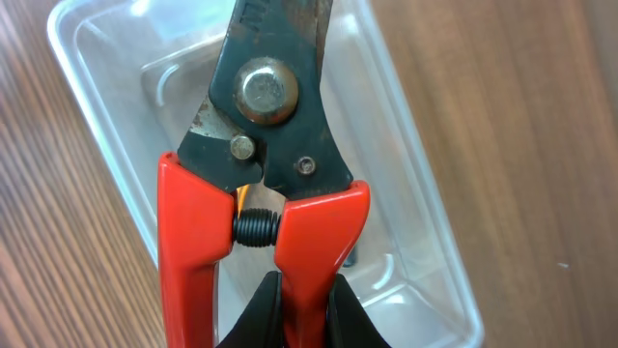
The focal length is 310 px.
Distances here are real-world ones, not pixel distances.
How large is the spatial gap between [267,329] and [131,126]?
27.0cm

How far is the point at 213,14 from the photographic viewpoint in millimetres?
240

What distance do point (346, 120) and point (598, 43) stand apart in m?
0.281

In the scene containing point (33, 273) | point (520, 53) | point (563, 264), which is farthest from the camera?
point (563, 264)

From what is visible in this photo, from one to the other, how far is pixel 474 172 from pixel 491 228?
0.211 feet

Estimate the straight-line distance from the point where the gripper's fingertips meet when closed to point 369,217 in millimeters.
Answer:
226

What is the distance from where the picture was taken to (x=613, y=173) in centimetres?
34.7

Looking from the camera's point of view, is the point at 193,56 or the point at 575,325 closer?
the point at 193,56

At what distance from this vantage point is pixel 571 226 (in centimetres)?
34.5

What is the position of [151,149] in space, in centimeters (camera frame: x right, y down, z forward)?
(-13.9, -2.1, 28.0)

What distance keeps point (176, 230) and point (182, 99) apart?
22.8cm

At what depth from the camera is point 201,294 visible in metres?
0.089

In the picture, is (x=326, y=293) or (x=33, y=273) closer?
(x=326, y=293)

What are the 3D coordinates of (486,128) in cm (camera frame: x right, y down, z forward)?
(18.7, -4.6, 32.3)

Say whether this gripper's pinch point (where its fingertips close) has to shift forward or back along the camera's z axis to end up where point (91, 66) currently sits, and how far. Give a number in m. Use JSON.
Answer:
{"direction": "forward", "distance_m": 0.103}

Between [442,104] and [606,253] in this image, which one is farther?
[606,253]

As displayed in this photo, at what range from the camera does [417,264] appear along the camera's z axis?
322 mm

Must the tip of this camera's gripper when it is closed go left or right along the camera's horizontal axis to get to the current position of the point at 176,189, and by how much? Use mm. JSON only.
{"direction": "left", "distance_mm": 33}

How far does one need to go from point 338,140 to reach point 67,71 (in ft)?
0.691

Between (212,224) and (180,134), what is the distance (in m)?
0.224

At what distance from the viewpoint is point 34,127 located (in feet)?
0.872

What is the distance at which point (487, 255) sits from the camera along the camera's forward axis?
0.333 metres

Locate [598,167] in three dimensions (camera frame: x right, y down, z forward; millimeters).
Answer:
(324, -6, 344)

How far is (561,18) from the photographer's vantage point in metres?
0.325

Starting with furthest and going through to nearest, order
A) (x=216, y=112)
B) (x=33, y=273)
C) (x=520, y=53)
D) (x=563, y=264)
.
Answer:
(x=563, y=264), (x=520, y=53), (x=33, y=273), (x=216, y=112)

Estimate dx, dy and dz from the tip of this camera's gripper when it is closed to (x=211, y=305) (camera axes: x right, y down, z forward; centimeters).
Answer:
(-2.8, 0.5, -0.1)

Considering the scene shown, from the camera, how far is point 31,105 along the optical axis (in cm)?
26.4
